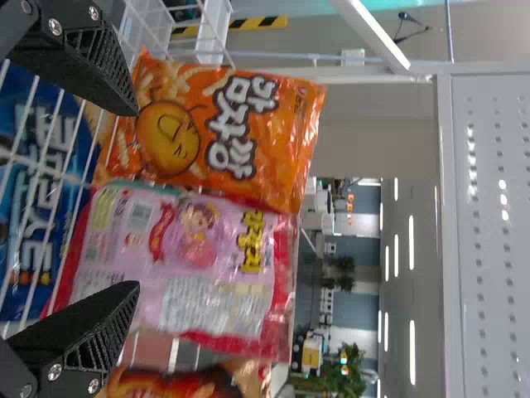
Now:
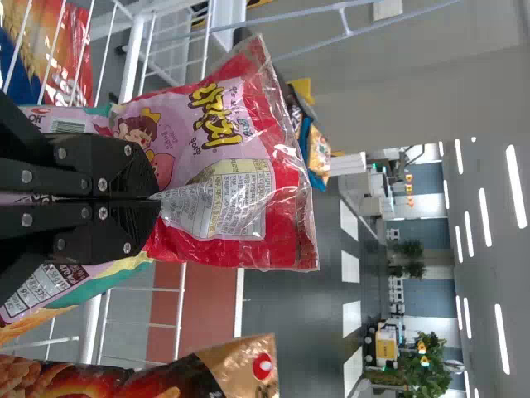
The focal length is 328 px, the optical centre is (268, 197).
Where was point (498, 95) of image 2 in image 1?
[431, 150]
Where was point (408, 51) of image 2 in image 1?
[365, 102]
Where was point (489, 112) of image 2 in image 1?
[423, 161]
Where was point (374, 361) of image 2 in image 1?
[299, 369]
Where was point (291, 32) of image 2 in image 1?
[267, 63]
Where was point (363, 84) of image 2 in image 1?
[324, 123]
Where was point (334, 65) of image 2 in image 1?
hidden
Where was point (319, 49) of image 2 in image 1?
hidden
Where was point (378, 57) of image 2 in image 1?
[340, 102]
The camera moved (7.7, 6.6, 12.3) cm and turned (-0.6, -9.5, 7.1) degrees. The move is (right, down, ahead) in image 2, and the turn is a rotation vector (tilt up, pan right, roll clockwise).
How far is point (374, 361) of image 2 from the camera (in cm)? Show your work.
Match in image 1: (299, 369)
Lens distortion: small
With the camera's turn undone = (299, 369) rotated by (0.6, 9.5, -7.1) degrees = (377, 362)
Shift in x = 377 - 374 = 3 px, too small to triangulate
Depth ≈ 680.4 cm
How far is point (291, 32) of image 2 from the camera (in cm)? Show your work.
Match in image 1: (267, 63)
Lens distortion: small
With the camera's turn undone = (267, 63) rotated by (0.6, 9.5, -7.1) degrees = (305, 56)
Shift in y = 56 - 32 = 24 px
Pixels from centre = 56 - 197 = -141 px
Depth = (focal length * move down - pixels from centre * move ahead) / shift = (328 * 6.6 - (-141) * 12.3) / 24 = (2164.8 - (-1734.3)) / 24 = 3899.1 / 24 = 162.5 cm
